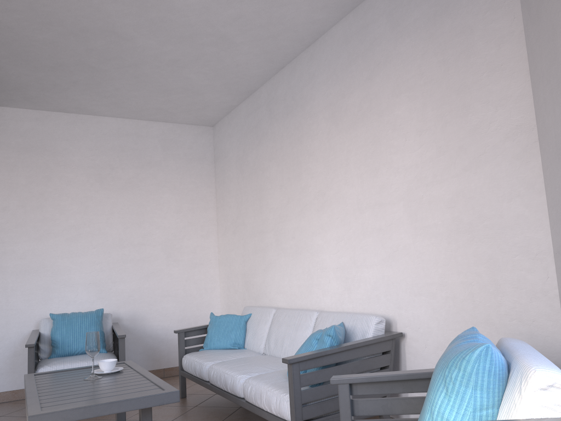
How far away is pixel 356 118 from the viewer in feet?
11.3

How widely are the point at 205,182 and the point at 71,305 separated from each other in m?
2.01

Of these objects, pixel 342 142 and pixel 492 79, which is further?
pixel 342 142

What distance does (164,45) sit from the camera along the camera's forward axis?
386 cm

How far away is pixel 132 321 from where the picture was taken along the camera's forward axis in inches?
206

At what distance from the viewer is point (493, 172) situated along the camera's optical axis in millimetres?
2453

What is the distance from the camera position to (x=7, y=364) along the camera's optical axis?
465 cm

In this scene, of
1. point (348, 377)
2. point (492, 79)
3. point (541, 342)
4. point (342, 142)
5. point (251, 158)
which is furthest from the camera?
point (251, 158)

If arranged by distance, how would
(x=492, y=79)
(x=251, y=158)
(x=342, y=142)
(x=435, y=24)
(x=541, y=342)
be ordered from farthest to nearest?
(x=251, y=158) > (x=342, y=142) > (x=435, y=24) > (x=492, y=79) > (x=541, y=342)

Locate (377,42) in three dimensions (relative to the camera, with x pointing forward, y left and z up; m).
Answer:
(3.27, -0.65, 1.13)

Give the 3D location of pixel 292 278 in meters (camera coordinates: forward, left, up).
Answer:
(4.23, -0.11, -0.59)

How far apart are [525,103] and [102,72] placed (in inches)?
136

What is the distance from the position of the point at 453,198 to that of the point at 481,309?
1.99ft

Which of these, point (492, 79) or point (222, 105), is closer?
point (492, 79)

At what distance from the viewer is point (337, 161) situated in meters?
3.66

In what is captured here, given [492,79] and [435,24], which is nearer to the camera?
[492,79]

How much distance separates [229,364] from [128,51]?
8.49 feet

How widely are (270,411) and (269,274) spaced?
189 centimetres

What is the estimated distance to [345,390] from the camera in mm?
2034

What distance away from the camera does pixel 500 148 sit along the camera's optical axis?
2421 millimetres

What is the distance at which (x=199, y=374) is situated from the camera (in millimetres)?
3897

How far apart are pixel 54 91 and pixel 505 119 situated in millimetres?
4018

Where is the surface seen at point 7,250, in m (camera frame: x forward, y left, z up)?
(4.79, 2.69, -0.40)
